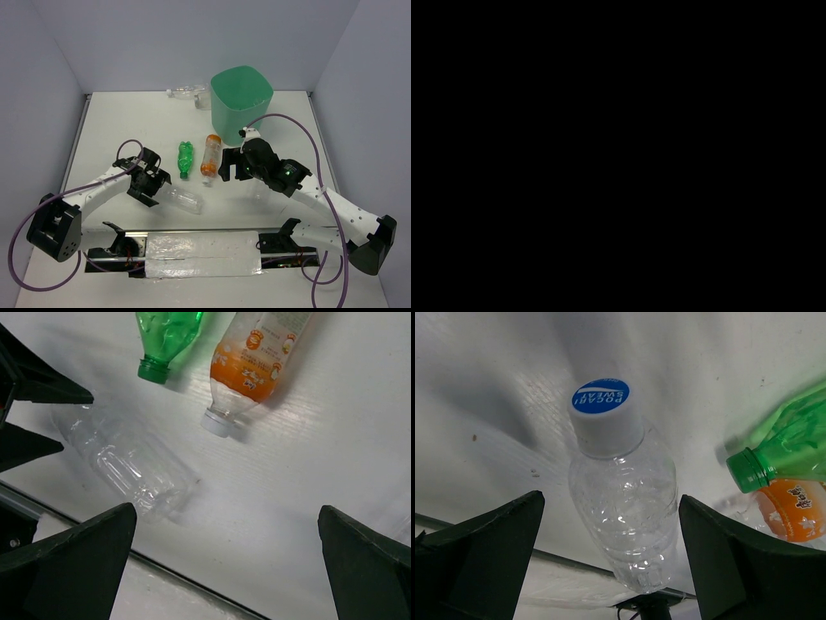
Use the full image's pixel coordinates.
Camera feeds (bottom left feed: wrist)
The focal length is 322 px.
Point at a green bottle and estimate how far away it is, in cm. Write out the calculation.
Pixel: (173, 318)
Edges: (136, 318), (199, 334)
Size in pixels = √((199 − 136)² + (334 − 318)²) = 65 px
Actual size ≈ 6.2 cm
Depth = focal length × actual size ÷ size in pixels = 322 × 6.2 ÷ 65 = 30.7 cm
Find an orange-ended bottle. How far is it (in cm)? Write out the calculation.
Pixel: (263, 344)
Edges: (228, 328), (289, 358)
Size in pixels = √((289 − 228)² + (358 − 328)²) = 68 px
Actual size ≈ 5.8 cm
Depth = focal length × actual size ÷ size in pixels = 322 × 5.8 ÷ 68 = 27.5 cm
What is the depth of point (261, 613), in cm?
34.0
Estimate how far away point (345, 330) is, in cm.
29.4
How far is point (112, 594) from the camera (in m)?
0.125
